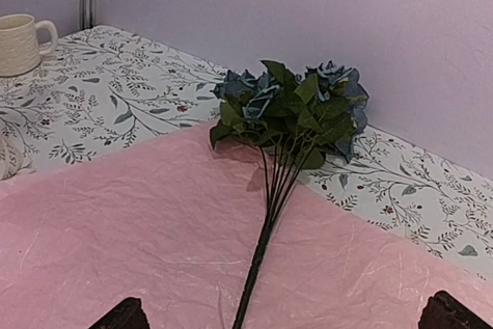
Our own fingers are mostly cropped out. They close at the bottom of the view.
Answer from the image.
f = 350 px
Which do the jaws come closer to, the pink paper @ 153,222 or the green leaf @ 307,89? Tell me briefly.
Closer one's the pink paper.
